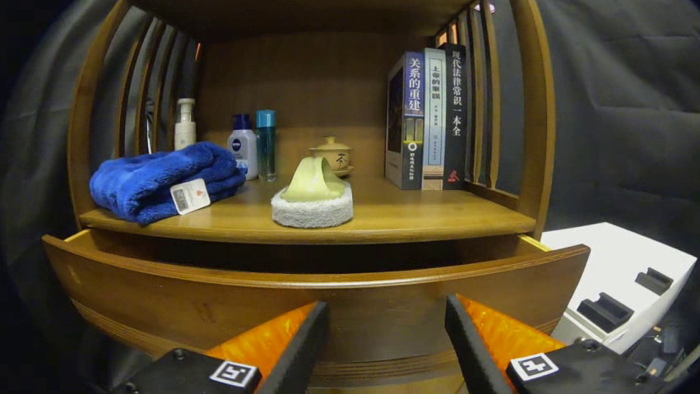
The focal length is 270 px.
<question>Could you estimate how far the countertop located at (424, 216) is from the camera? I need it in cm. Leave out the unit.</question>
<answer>25.5</answer>
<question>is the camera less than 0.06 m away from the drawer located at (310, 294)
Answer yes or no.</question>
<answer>No</answer>
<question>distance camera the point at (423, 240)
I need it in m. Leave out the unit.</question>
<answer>0.220</answer>
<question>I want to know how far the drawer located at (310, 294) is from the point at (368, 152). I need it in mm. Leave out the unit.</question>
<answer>474</answer>
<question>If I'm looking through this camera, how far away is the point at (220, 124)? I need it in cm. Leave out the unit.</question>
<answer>54.1</answer>
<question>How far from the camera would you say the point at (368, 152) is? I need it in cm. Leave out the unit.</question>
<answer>57.2</answer>
